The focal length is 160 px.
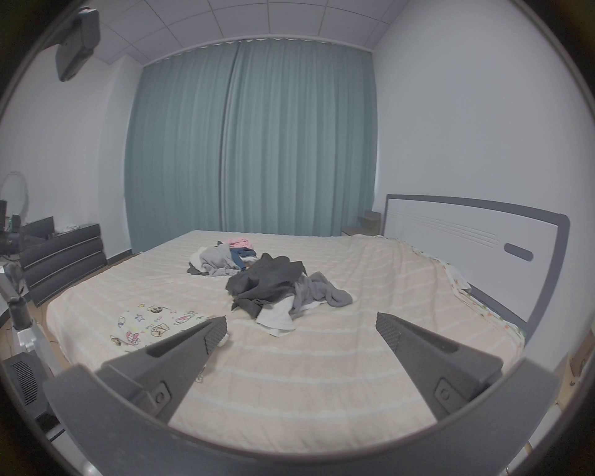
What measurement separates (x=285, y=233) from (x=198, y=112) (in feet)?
5.885

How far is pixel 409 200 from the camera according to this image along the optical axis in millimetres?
1106

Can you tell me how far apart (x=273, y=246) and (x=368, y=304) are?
784 millimetres

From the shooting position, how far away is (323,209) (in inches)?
70.44

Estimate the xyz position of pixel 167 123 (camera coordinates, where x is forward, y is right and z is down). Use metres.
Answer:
(1.368, -1.603, -1.423)

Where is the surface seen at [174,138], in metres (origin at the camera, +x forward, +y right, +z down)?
(1.443, -1.486, -1.202)

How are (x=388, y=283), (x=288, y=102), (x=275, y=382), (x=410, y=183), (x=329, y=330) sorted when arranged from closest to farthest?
(x=275, y=382) < (x=329, y=330) < (x=388, y=283) < (x=410, y=183) < (x=288, y=102)

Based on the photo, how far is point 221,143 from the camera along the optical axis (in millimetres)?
1517

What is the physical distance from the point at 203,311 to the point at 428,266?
0.950m

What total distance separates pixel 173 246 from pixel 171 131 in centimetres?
153.8

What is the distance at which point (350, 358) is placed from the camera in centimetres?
32.0

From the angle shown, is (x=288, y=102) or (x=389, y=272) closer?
(x=389, y=272)

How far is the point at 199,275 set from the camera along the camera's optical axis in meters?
0.672

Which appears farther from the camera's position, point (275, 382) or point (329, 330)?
point (329, 330)

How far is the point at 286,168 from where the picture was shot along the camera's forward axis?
1.643m

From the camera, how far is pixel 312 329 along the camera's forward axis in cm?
42.4

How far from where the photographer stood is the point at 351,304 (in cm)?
54.0

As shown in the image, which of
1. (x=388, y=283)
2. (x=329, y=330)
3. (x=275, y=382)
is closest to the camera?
(x=275, y=382)

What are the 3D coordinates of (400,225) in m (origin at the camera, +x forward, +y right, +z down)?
(1.218, 0.878, -0.109)

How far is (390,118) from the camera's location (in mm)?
1280

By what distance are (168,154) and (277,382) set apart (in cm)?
237.1

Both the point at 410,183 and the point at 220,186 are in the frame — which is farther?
the point at 220,186

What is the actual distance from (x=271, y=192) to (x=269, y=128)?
0.707 m
